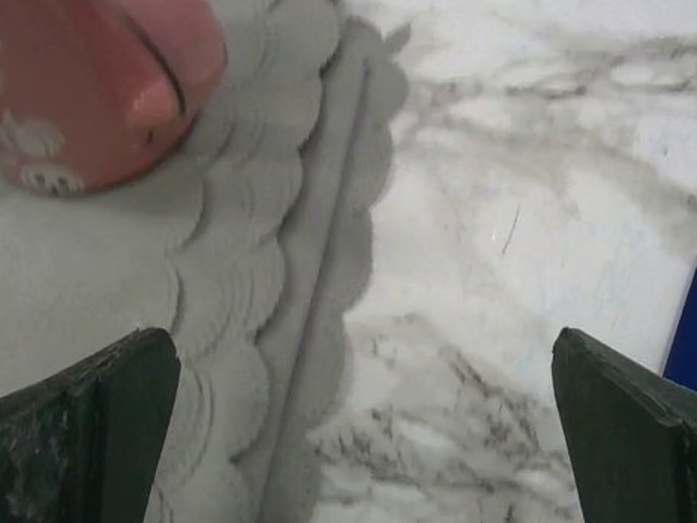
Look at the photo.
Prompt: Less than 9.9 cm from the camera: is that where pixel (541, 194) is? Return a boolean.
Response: False

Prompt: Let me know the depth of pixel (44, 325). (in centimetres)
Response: 21.0 cm

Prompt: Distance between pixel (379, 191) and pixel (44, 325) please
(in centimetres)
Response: 11.8 cm

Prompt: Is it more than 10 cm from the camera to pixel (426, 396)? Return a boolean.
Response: True

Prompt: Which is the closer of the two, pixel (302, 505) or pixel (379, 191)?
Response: Pixel (302, 505)

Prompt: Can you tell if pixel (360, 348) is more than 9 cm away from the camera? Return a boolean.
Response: True

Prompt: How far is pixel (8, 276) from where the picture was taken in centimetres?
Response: 21.8 cm

